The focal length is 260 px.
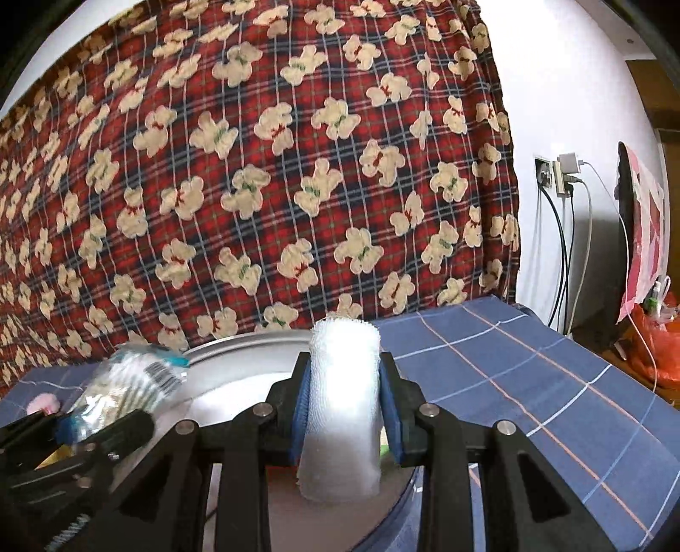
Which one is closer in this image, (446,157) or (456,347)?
(456,347)

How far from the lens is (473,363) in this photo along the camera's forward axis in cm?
28.9

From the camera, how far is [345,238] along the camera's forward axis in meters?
0.389

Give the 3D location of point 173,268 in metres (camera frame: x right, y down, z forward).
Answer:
(-0.254, -0.035, 0.331)

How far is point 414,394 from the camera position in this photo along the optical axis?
0.285ft

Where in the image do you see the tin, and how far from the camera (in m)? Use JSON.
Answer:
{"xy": [255, 340], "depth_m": 0.293}

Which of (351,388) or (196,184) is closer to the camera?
(351,388)

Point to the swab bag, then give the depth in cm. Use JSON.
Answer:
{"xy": [136, 382], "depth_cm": 11.0}

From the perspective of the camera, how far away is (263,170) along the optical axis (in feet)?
1.075

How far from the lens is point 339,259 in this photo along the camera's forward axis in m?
0.398

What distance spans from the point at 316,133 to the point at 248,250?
20.2 cm

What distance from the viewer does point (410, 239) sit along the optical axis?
0.408 m

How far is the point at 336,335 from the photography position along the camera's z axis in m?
0.109

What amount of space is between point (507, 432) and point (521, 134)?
0.640m

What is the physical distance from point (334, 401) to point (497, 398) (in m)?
0.222

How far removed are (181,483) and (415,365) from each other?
30.4 cm

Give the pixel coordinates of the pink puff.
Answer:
[43,404]

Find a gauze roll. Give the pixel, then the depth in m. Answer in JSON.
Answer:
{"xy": [342, 408], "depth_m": 0.090}

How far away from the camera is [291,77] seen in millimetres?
288

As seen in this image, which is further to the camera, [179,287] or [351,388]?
[179,287]

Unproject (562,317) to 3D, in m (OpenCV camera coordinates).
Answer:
(0.610, 0.070, 0.533)
